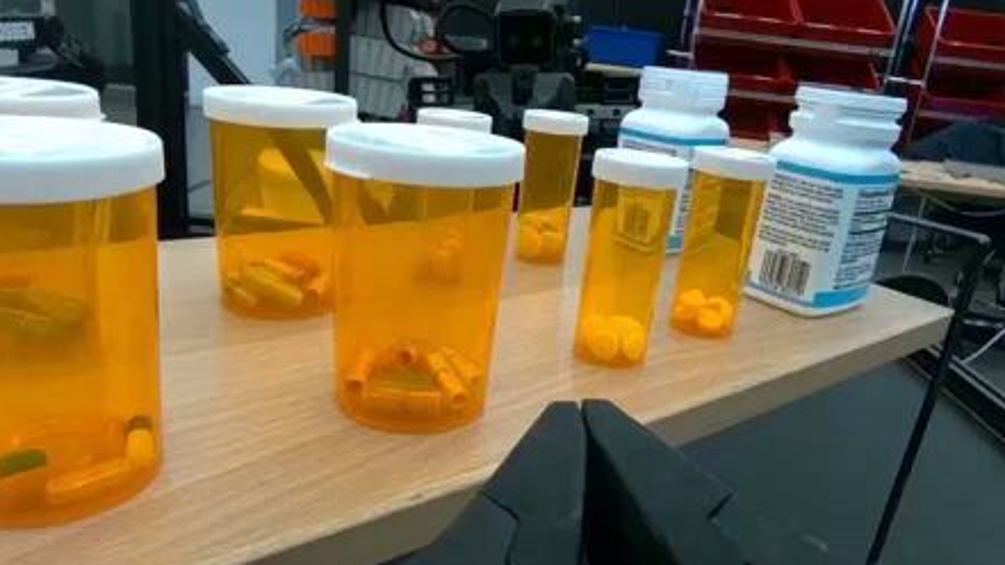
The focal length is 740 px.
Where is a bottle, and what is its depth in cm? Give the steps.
Location: (837, 165)
Opposite edges: (805, 315), (849, 91)
Size in the image = sqrt((849 - 805)^2 + (315 - 91)^2) = 228 px
Actual size: about 8.3 cm
Distance from the camera = focal length * actual size / size in the image = 740 * 8.3 / 228 = 26.9 cm
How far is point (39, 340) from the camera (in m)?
0.120
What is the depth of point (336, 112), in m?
0.214
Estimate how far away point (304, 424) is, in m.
0.170
